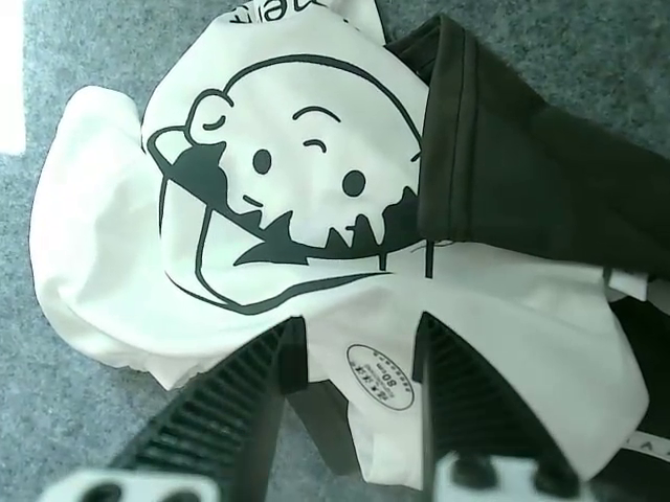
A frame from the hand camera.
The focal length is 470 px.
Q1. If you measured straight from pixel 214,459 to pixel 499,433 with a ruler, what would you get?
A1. The actual distance between pixel 214,459 and pixel 499,433 is close to 5.1 centimeters.

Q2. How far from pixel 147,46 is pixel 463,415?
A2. A string stretched from pixel 463,415 to pixel 147,46 would measure 18.8 centimeters.

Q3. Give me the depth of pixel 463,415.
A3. Judging by eye, pixel 463,415 is 9.0 centimeters from the camera.

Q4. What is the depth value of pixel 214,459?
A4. The depth of pixel 214,459 is 8.5 centimeters.

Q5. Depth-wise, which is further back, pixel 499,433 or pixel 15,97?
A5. Depth comparison of pixel 499,433 and pixel 15,97: the farther is pixel 15,97.

